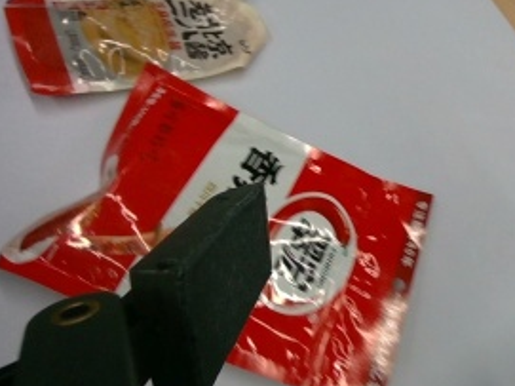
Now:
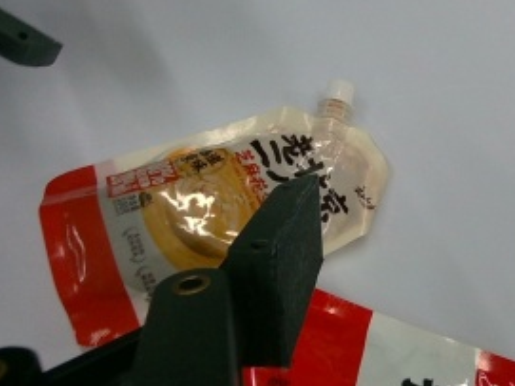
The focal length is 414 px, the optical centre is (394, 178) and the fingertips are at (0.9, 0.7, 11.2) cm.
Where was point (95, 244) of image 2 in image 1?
[46, 34]
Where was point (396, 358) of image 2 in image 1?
[249, 137]
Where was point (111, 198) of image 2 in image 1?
[57, 11]
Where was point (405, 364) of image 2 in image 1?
[255, 141]
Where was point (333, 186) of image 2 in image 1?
[224, 38]
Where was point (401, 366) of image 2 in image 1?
[252, 142]
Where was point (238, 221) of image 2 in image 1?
[150, 42]
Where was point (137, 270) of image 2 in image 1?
[74, 55]
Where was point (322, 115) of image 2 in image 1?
out of view
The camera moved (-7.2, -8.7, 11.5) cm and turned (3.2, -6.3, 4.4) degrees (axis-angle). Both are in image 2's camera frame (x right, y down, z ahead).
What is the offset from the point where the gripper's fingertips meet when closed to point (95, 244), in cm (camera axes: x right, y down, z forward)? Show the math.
In image 1: (46, 34)
Lens distortion: small
With the camera's turn undone = (46, 34) rotated by (-3.2, 6.3, -4.4) degrees = (114, 92)
Shift in y = 92 − 244 = -152 px
Pixels from centre = 92 − 178 = -86 px
Depth = (focal length × move down − pixels from centre × move ahead) / shift = (414 × (-8.7) − (-86) × 11.5) / (-152) = (-3601.8 − (-989)) / (-152) = -2612.8 / (-152) = 17.2 cm
Right of the camera = (x − centre x) × depth / focal length = (95 − 394) × 17.2 / 414 = -12.4 cm
Down from the camera = (y − centre y) × depth / focal length = (244 − 178) × 17.2 / 414 = 2.7 cm
Offset = (right, down, depth) − fingertips = (-12.4, 2.7, 17.2) − (0.9, 0.7, 11.2) = (-13.3, 2.0, 6.0) cm
Between the fingers? no
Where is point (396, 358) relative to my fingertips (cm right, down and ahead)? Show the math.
In image 1: (249, 137)
Lens distortion: small
With the camera's turn undone = (249, 137) rotated by (-3.2, 6.3, -4.4) degrees = (297, 170)
Shift in y = 170 − 358 = -188 px
Pixels from centre = 170 − 178 = -8 px
Depth = (focal length × move down − pixels from centre × move ahead) / shift = (414 × (-8.7) − (-8) × 11.5) / (-188) = (-3601.8 − (-92)) / (-188) = -3509.8 / (-188) = 18.7 cm
Right of the camera = (x − centre x) × depth / focal length = (396 − 394) × 18.7 / 414 = 0.1 cm
Down from the camera = (y − centre y) × depth / focal length = (358 − 178) × 18.7 / 414 = 8.1 cm
Offset = (right, down, depth) − fingertips = (0.1, 8.1, 18.7) − (0.9, 0.7, 11.2) = (-0.8, 7.4, 7.5) cm
Between the fingers? no
